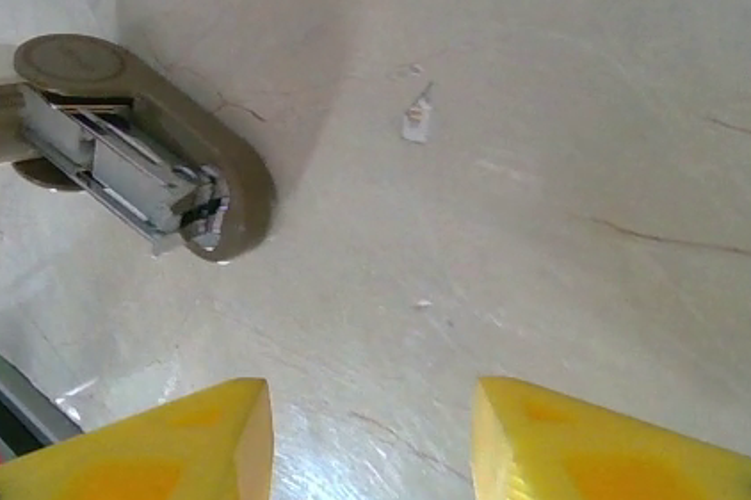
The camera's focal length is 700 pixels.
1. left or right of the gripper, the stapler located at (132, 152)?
The stapler located at (132, 152)? left.
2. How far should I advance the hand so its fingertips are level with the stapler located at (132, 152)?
About 0.058 m, forward only.
